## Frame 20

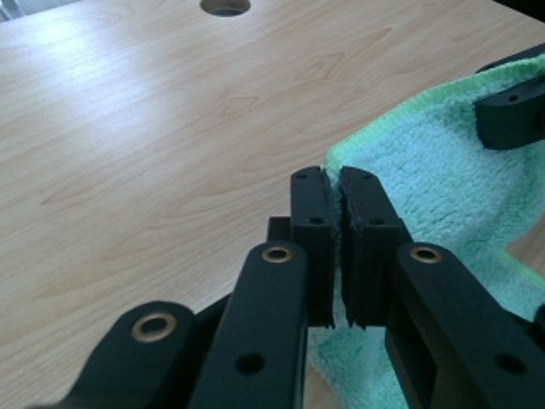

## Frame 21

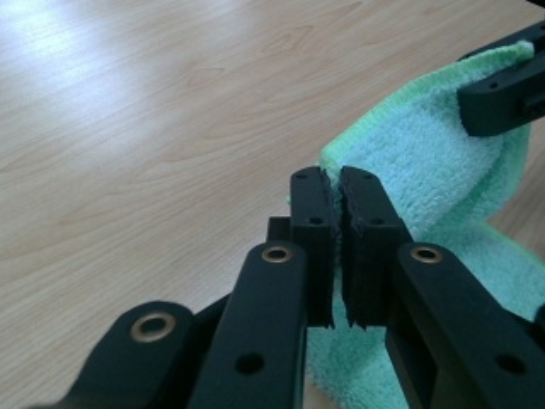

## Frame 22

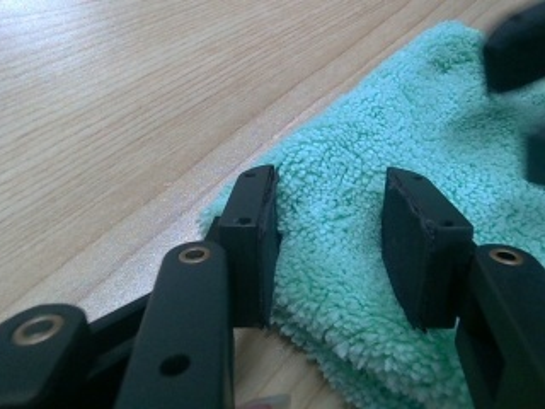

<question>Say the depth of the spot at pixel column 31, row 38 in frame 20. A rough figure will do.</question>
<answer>0.33 m</answer>
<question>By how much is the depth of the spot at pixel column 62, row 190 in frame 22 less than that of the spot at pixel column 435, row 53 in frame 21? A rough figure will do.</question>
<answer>0.19 m</answer>
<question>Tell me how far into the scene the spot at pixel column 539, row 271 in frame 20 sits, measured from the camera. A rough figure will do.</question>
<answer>0.20 m</answer>
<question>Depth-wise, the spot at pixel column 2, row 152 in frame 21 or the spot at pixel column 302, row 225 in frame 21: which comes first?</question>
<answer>The spot at pixel column 302, row 225 in frame 21</answer>
